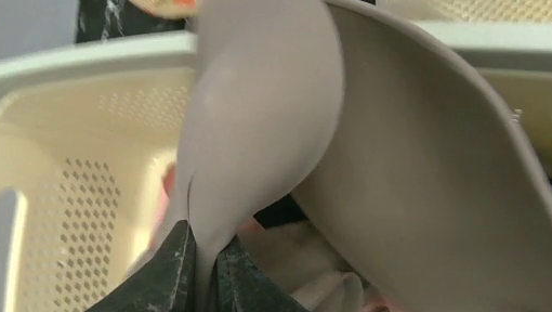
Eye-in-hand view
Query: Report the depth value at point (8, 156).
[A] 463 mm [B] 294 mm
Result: [B]
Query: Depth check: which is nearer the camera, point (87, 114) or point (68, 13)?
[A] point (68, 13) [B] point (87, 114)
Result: [B]
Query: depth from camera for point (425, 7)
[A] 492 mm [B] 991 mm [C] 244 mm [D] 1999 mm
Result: [C]
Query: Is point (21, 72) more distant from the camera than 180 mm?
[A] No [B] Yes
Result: [B]
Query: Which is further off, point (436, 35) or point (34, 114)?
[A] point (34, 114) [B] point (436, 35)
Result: [A]
